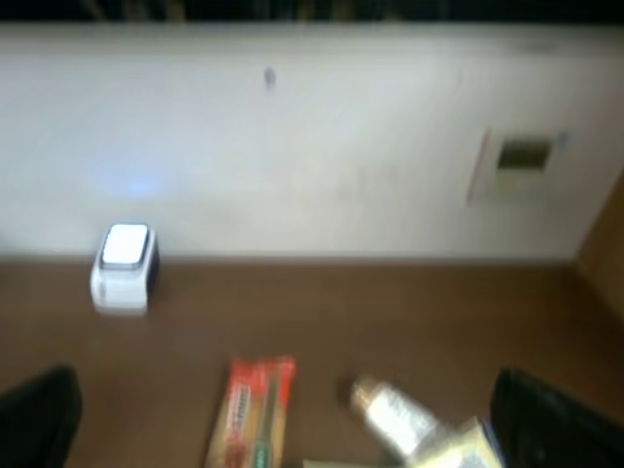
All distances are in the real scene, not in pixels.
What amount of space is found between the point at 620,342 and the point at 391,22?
1.935 feet

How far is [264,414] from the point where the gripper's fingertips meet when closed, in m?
0.441

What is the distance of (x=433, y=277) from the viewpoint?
777mm

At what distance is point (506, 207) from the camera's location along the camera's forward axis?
0.758 metres

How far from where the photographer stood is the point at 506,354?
64.1 centimetres

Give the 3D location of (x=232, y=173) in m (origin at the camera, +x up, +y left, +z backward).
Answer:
(0.101, 0.134, -0.697)

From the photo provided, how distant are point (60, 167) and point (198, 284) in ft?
0.992

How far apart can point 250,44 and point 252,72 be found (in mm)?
37

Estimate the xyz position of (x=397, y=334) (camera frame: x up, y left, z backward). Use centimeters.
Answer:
(-15.5, -13.0, -66.1)

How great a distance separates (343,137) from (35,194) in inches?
21.21

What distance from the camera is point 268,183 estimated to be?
2.328 feet

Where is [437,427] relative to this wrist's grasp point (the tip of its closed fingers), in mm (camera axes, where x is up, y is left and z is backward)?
(-187, -150, -398)

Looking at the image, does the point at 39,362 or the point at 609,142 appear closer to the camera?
the point at 39,362

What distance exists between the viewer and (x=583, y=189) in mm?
741

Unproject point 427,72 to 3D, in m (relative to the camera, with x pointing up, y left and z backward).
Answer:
(0.232, -0.164, -0.615)

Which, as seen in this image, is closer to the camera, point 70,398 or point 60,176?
point 70,398

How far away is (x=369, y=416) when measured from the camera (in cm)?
51.1

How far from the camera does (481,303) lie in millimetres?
727

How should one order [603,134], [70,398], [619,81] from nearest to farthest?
[70,398] < [619,81] < [603,134]

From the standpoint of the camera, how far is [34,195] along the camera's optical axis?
0.702m

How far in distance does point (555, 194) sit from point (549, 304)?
18.8 cm

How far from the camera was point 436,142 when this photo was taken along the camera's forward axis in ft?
2.228

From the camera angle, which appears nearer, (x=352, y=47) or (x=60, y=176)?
(x=352, y=47)

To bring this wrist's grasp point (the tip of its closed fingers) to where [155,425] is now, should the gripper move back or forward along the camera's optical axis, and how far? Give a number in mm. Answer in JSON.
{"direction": "forward", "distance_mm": 419}

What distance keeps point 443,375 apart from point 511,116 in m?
0.398

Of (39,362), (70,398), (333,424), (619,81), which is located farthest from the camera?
(619,81)

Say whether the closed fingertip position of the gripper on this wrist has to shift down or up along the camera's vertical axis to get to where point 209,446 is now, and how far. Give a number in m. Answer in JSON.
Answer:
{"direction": "down", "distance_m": 0.221}
